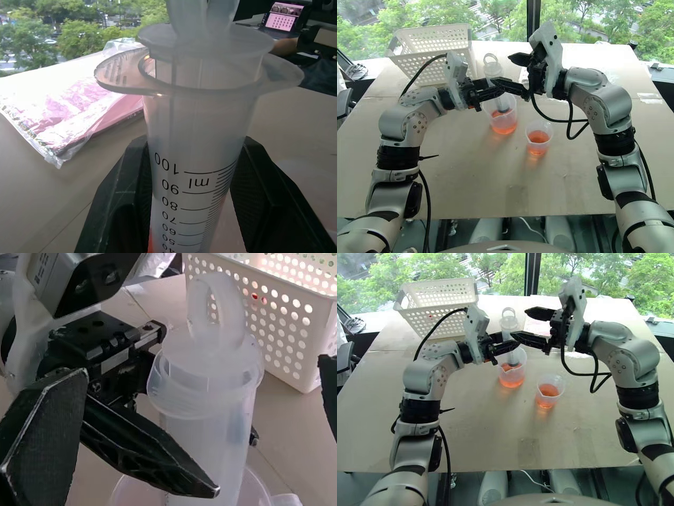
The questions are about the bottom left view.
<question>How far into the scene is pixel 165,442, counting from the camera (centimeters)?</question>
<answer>It's roughly 13.0 cm from the lens.</answer>
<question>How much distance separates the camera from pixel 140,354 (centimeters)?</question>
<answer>About 19.6 cm.</answer>
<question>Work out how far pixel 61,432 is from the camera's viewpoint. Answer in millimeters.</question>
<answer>Its depth is about 83 mm.</answer>
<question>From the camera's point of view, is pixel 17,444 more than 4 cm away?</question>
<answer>yes</answer>
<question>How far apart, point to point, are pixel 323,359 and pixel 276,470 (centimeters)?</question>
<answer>About 27.8 cm.</answer>
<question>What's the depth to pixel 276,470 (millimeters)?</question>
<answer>Pixel 276,470 sits about 354 mm away.</answer>
